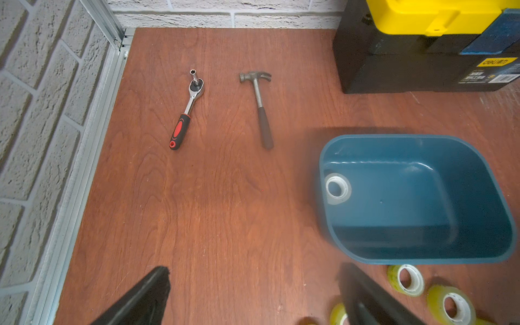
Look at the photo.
### Looking at the gripper, is the ratchet wrench located at (197,84) off to its left or its right? Answer in a sentence.
I'm going with left.

### Looking at the gripper, is the roll located at (414,290) off to its left or its right? Answer in a sentence.
I'm going with right.

### my fingertips and the hammer located at (252,76), less than 0.17 metres apart? Yes or no?
no

### Please estimate how far the ratchet wrench located at (197,84) lies ahead of the gripper tips along its pointing axis. Answer in a sentence.
The ratchet wrench located at (197,84) is 0.340 metres ahead.

### Quick one: in the hand's frame, is the ratchet wrench located at (197,84) up or down from the tool line, and how far? Tell me briefly.
Just 0.061 metres up.

### How far off is the roll located at (414,290) from whoever took this picture? Tell me briefly.
About 0.255 metres.

